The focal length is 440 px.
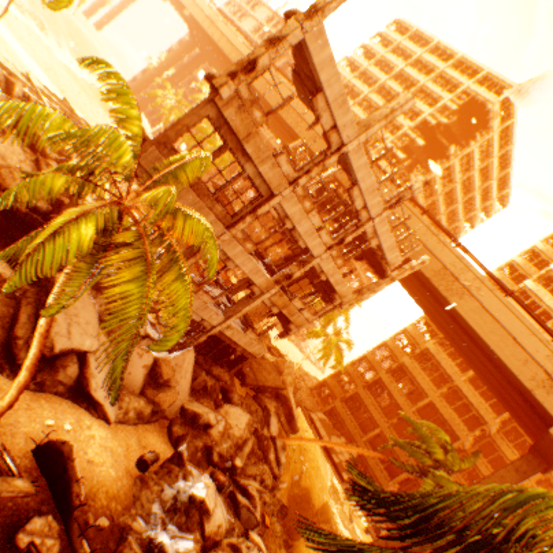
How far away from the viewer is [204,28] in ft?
206

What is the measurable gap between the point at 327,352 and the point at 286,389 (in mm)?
14664

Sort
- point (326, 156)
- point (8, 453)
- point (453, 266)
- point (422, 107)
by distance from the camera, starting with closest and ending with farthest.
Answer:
1. point (8, 453)
2. point (326, 156)
3. point (453, 266)
4. point (422, 107)

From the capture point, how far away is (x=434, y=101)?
6363 cm

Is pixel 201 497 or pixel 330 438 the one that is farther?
pixel 330 438

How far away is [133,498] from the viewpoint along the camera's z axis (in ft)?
45.5

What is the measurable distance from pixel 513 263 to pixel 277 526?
45756mm

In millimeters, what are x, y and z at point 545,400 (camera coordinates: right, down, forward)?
(16255, 7597, 27185)

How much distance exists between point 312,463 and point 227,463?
56.7 feet

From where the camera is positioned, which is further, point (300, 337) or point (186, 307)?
point (300, 337)

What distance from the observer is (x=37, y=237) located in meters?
8.05

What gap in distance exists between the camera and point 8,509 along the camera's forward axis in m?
10.0

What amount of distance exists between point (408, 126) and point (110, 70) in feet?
189

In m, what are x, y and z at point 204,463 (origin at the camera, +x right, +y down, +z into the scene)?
(-3.16, 8.12, 18.45)

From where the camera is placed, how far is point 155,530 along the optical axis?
43.3 ft

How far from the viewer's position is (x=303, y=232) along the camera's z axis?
19579 millimetres

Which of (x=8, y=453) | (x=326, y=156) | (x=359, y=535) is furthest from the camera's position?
(x=359, y=535)

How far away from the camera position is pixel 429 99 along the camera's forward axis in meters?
64.6

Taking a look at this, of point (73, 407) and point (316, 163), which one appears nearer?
point (73, 407)

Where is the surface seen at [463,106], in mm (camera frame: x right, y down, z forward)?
(25845, -23617, 63875)

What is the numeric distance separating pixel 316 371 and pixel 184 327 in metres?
67.4

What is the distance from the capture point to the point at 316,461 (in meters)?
35.3

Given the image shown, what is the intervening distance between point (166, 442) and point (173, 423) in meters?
1.14
